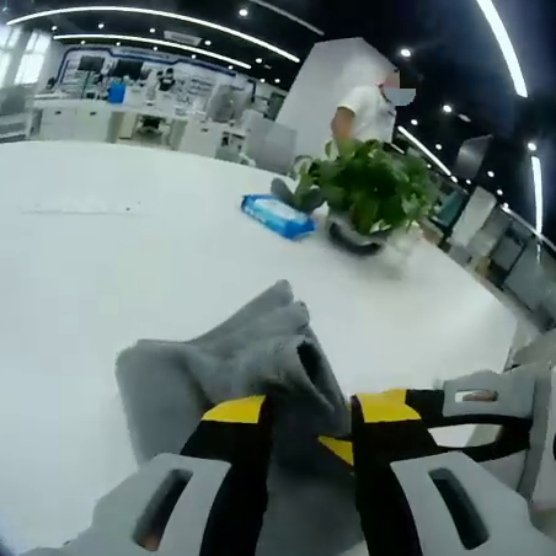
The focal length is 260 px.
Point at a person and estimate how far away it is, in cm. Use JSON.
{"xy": [369, 111], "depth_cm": 139.3}
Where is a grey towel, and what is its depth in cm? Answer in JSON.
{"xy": [167, 394], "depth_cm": 11.6}
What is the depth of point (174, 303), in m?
0.282
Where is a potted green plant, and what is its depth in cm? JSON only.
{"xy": [375, 183], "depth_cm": 56.7}
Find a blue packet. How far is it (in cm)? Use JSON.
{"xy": [278, 215], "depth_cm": 57.5}
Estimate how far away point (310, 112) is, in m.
3.108
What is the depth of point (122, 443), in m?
0.136
